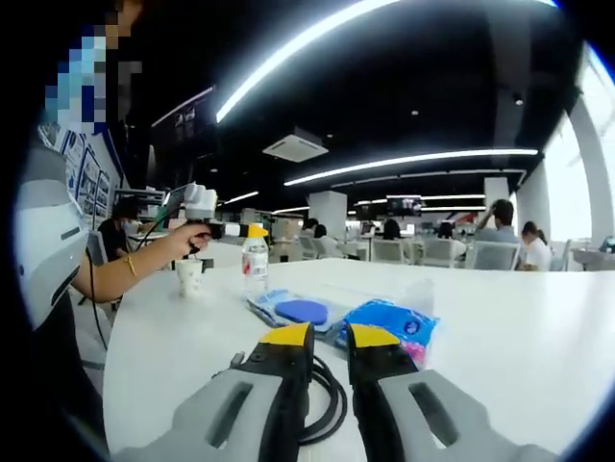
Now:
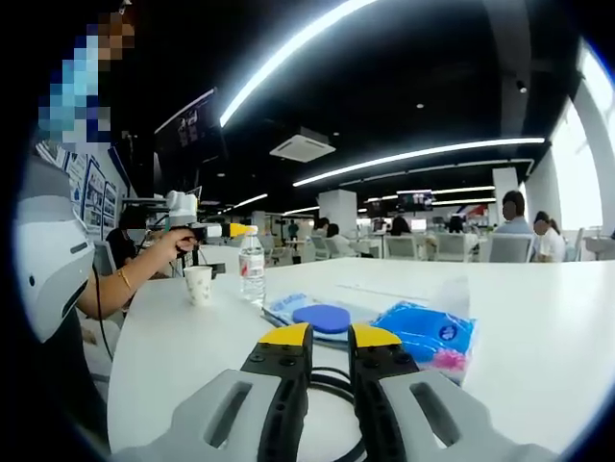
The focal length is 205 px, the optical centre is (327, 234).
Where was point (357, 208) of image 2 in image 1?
[347, 210]
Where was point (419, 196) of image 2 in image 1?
[408, 201]
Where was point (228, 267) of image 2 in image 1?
[216, 262]
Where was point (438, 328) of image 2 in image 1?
[403, 323]
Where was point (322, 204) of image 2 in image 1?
[312, 205]
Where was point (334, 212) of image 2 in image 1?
[324, 213]
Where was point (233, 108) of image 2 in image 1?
[230, 105]
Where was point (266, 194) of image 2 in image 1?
[257, 192]
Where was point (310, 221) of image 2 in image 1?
[300, 221]
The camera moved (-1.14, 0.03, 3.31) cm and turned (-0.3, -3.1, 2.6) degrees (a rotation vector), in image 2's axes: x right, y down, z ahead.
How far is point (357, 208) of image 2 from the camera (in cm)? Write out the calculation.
In image 1: (347, 210)
Lens distortion: small
With the camera's turn undone = (347, 210) rotated by (0.3, 3.1, -2.6) degrees = (357, 208)
Parallax in x = 357 - 357 = 0 px, too small to triangulate
Estimated depth ~ 576.9 cm
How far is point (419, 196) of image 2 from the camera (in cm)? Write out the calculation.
In image 1: (408, 201)
Lens distortion: too large to triangulate
Estimated depth ~ 436.8 cm
